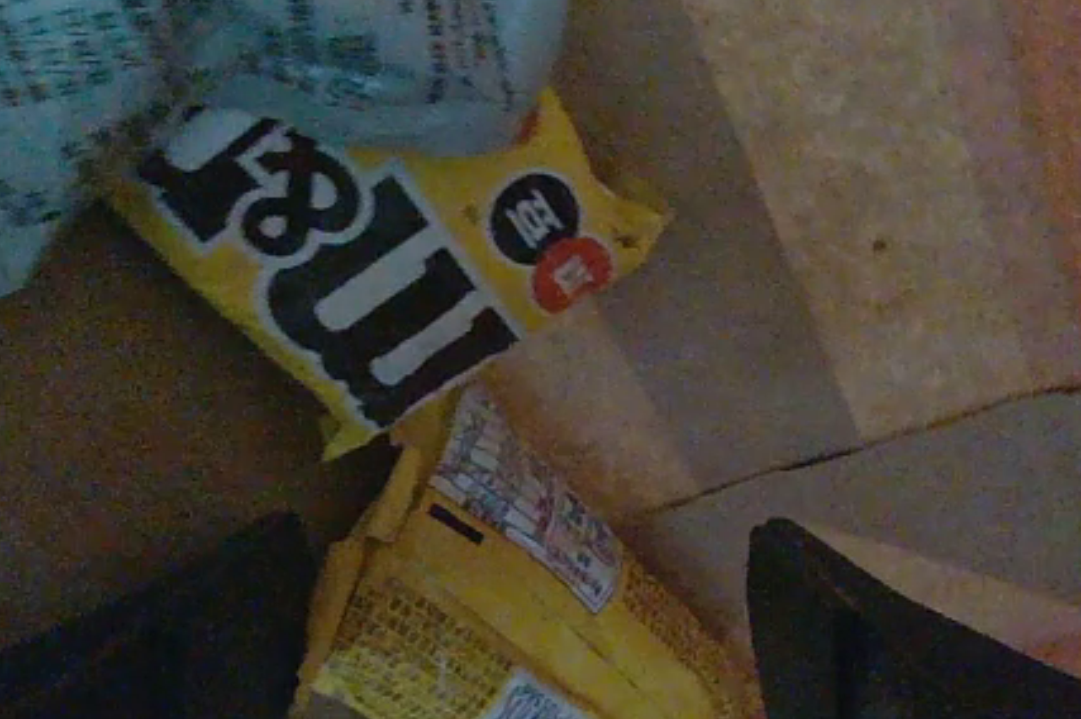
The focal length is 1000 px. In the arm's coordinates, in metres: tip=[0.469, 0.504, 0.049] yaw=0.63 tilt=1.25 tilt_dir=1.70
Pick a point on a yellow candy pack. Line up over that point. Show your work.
Yellow candy pack: pixel (520, 662)
Where the gripper would land: (490, 524)
Offset right in the picture ≈ 0.008 m
Offset up in the picture ≈ -0.022 m
Picture right, in the arm's axes = (cos(yaw), sin(yaw)) = (cos(0.63), sin(0.63)) = (0.808, 0.589)
Picture up, in the arm's axes = (-sin(yaw), cos(yaw)) = (-0.589, 0.808)
Move = offset right · picture right + offset up · picture up = 0.008 · (0.808, 0.589) + (-0.022) · (-0.589, 0.808) = (0.019, -0.013) m
New position = tip + move = (0.469, 0.504) + (0.019, -0.013) = (0.488, 0.491) m
Length of the move = √(0.019² + (-0.013)²) = 0.023 m
Lined up before the move (within 0.02 m)? 0.023 ≥ 0.02, so no
